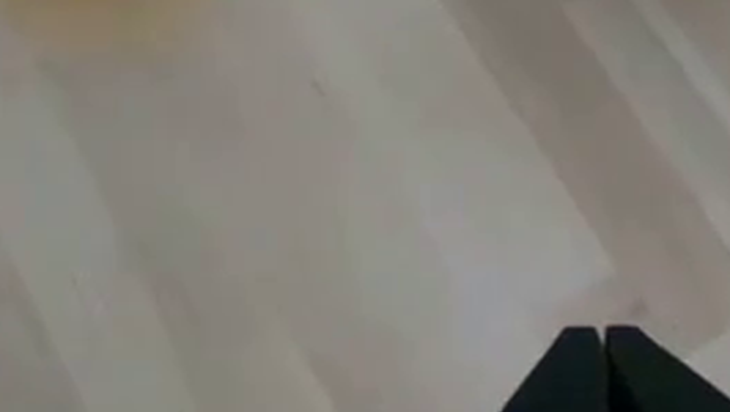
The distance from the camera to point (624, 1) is 430 millimetres.
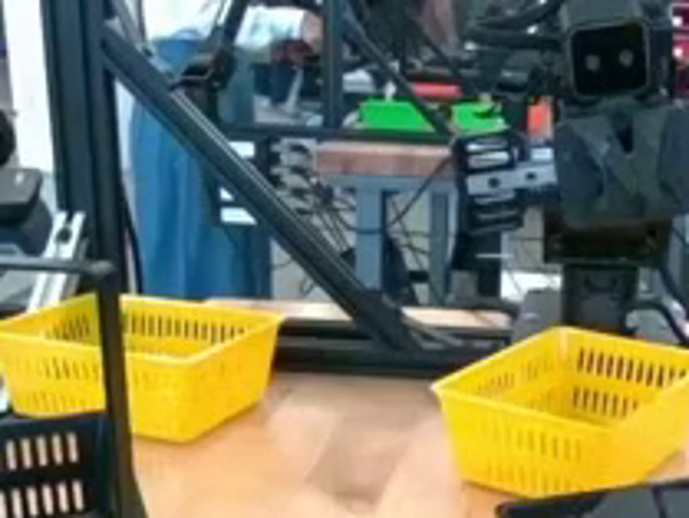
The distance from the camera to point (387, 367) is 778 millimetres.
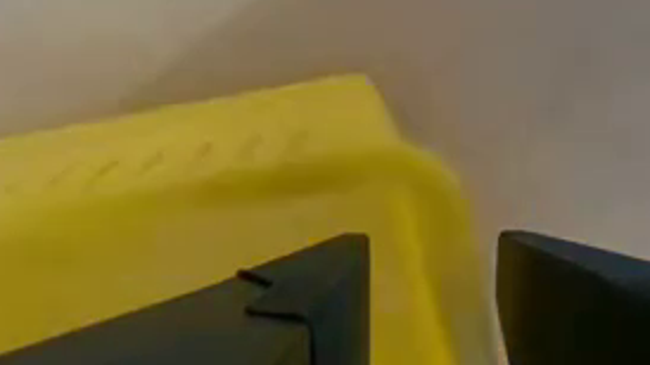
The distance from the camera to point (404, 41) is 138 millimetres.
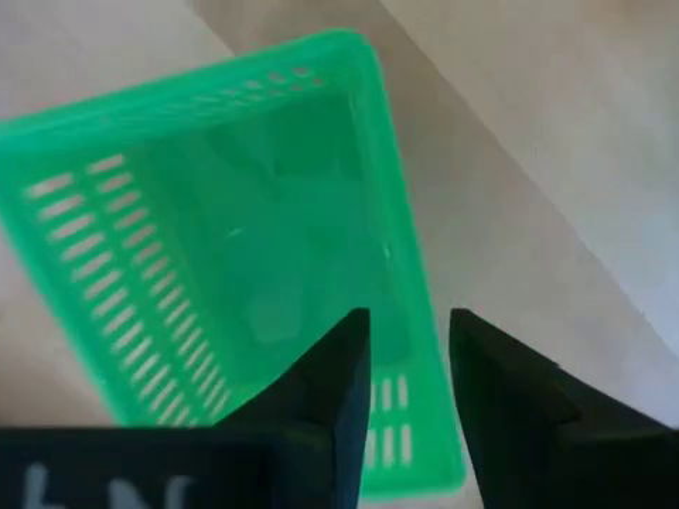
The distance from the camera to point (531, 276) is 171 millimetres.
